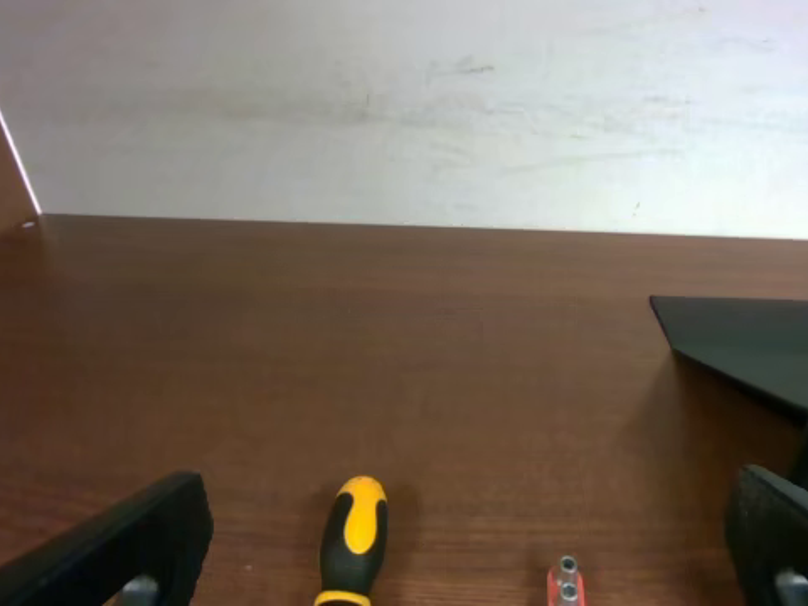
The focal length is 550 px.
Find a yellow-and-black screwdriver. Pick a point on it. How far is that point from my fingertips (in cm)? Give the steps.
Where the fingertips would meet: pixel (466, 497), depth ≈ 9.5 cm
Yellow-and-black screwdriver: pixel (356, 531), depth ≈ 24.8 cm
Ahead = object depth − fingertip depth = 24.8 − 9.5 = 15.3 cm
Right of the fingertips ≈ -5.2 cm
Down from the fingertips ≈ 7.0 cm
Distance = √(ahead² + right² + down²) = √(15.3² + (-5.2)² + 7.0²) = 17.6 cm
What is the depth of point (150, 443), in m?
0.335
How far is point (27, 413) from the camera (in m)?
0.356
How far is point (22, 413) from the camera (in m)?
0.356
